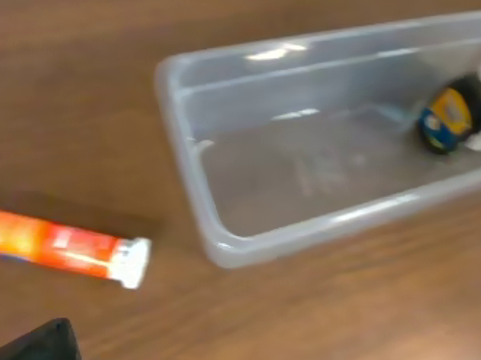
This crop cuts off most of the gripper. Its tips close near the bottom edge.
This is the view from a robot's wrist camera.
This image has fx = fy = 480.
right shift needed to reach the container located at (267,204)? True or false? false
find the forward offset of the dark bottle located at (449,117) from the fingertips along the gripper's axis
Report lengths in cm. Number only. 31.4
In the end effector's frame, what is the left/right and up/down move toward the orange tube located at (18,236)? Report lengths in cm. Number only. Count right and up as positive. -18.8, -9.5
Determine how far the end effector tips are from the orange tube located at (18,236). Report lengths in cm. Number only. 27.8
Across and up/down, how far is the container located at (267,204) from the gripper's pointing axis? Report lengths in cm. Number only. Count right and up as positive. -3.5, -11.6
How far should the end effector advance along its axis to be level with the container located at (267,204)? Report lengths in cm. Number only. 26.1
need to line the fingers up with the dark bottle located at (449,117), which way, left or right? right
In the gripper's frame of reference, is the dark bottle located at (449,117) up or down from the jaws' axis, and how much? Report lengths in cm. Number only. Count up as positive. -6.1
